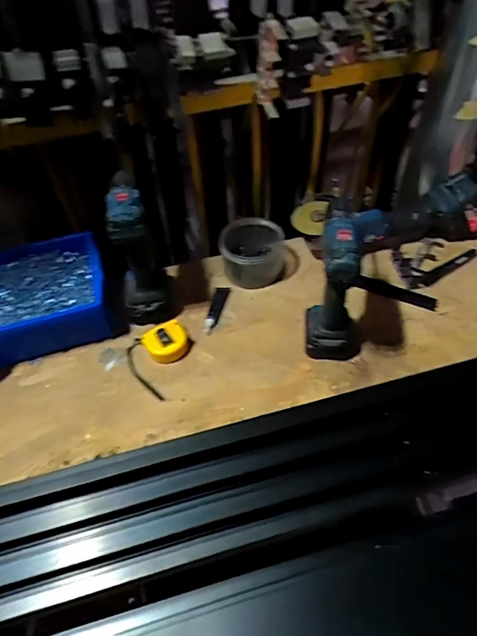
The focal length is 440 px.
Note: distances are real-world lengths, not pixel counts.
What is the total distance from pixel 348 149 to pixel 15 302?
1.96 meters

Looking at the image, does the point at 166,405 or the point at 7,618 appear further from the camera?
the point at 166,405

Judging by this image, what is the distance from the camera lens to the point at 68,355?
724 mm

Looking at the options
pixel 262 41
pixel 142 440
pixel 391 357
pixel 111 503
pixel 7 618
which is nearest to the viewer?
pixel 7 618

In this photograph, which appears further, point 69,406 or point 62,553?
point 69,406

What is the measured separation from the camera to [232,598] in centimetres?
45.9

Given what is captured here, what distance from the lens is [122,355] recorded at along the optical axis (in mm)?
705

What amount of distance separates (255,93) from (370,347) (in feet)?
1.79

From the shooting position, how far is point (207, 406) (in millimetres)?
650

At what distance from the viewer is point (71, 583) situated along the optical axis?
1.576 feet

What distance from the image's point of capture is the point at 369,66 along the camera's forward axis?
2.814 ft

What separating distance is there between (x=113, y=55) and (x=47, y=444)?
23.71 inches

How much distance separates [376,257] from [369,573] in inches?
21.20

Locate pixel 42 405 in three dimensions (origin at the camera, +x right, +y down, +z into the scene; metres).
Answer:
(-0.299, 0.134, 0.664)

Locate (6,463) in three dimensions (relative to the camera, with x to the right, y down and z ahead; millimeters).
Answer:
(-316, 198, 595)

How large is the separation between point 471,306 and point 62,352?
69.4 centimetres

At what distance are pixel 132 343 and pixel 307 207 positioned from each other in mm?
392

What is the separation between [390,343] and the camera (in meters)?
0.71

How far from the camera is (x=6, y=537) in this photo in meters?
0.53

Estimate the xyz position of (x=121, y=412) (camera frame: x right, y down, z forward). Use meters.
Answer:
(-0.174, 0.140, 0.648)

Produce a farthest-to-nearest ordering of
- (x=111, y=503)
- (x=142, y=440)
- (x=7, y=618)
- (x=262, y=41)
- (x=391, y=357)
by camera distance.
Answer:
(x=262, y=41)
(x=391, y=357)
(x=142, y=440)
(x=111, y=503)
(x=7, y=618)

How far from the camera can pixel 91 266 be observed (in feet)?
2.50
